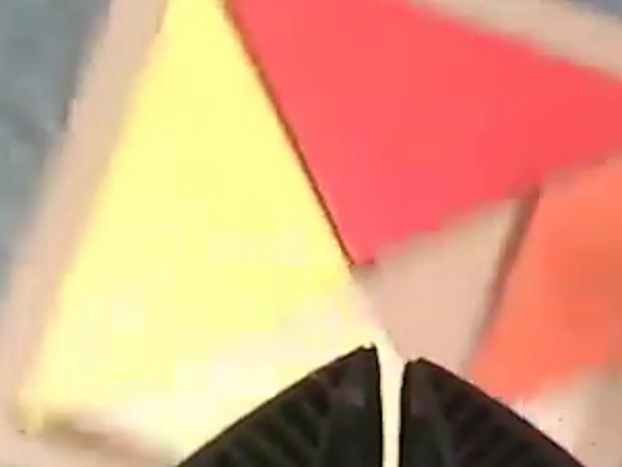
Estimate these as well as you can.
Input: Distance of the spot at (321, 207) from the lens?
1. 59 millimetres
2. 175 millimetres
3. 101 millimetres
Output: 2
Input: I'd like the distance from the camera to the red triangle at (420, 108).
1. 108 millimetres
2. 171 millimetres
Output: 2
Input: Depth order question: does the spot at (358, 465) come after the yellow triangle at (193, 251) going away from the camera?
1. Yes
2. No
Output: 2
Input: What's the depth to the spot at (176, 265)?
1. 182 millimetres
2. 83 millimetres
Output: 1
Input: depth of the spot at (38, 366)
1. 185 millimetres
2. 615 millimetres
3. 277 millimetres
4. 412 millimetres
Output: 1
Input: camera to the spot at (116, 383) distance pls
1. 298 millimetres
2. 120 millimetres
3. 190 millimetres
Output: 3
